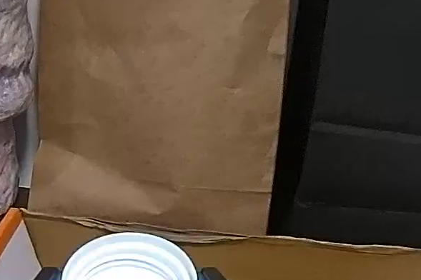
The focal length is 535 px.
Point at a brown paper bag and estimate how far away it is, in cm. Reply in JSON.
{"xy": [164, 74], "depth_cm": 42.0}
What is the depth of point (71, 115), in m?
0.456
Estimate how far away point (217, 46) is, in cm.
40.9
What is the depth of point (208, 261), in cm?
33.9
